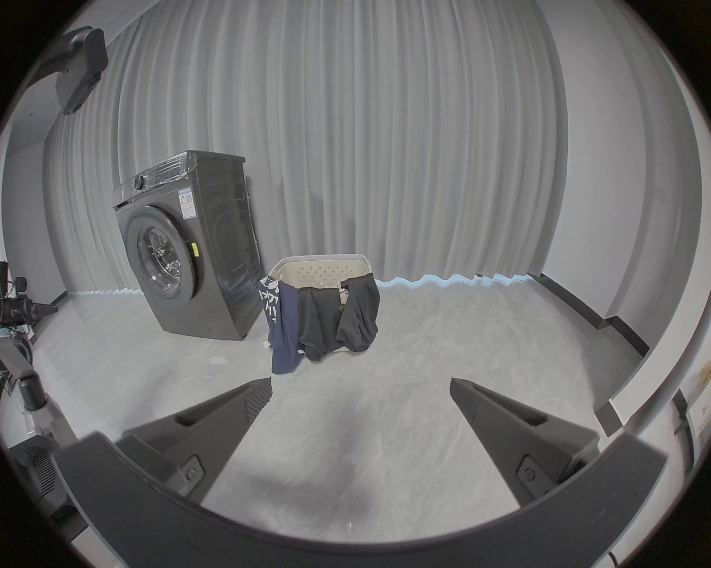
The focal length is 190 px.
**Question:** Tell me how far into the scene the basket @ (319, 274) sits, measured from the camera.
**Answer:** 887 mm

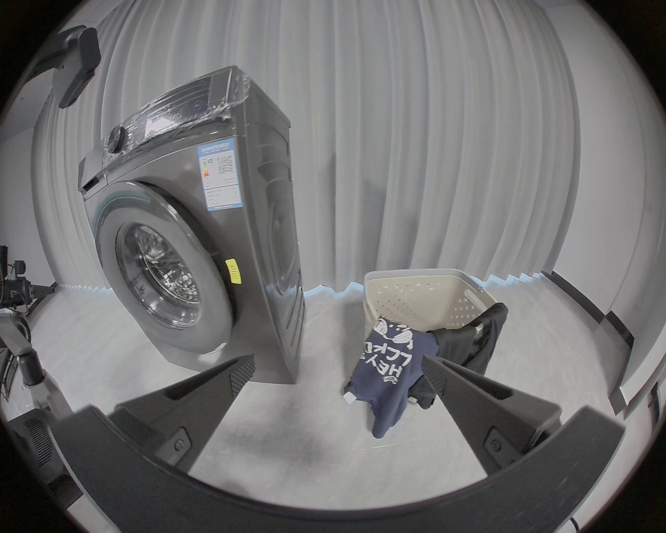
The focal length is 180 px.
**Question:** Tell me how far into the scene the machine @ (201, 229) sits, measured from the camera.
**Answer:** 276 mm

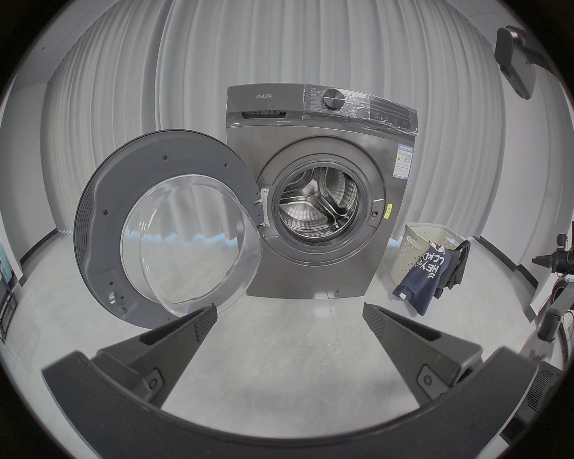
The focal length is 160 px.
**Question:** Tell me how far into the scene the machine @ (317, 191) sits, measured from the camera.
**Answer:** 762 mm

